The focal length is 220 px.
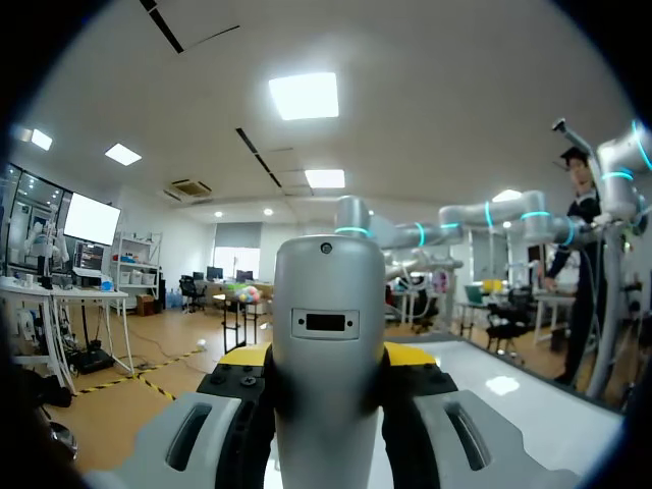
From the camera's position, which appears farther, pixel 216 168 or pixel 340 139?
pixel 216 168

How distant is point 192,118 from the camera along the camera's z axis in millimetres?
1718

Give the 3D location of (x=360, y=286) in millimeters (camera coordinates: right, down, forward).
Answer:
(11, 13, 81)

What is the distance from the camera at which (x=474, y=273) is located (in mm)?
4551

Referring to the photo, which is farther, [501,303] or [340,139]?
[340,139]

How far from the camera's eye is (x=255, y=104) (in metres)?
1.722

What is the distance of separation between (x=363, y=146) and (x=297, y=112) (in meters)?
1.025

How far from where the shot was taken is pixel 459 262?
6.528 feet

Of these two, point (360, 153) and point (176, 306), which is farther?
point (176, 306)

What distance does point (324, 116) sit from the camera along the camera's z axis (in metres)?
1.992

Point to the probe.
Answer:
(327,296)

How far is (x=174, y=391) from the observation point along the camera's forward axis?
43.50 inches

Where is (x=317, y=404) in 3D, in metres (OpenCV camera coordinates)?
(-0.006, 0.061, 0.071)

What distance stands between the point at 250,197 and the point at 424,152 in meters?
3.400

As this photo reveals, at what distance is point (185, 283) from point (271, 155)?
3436 mm

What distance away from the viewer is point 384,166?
9.745 ft

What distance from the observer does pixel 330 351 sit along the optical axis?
0.247 ft

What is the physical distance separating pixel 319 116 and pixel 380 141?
2.720 ft
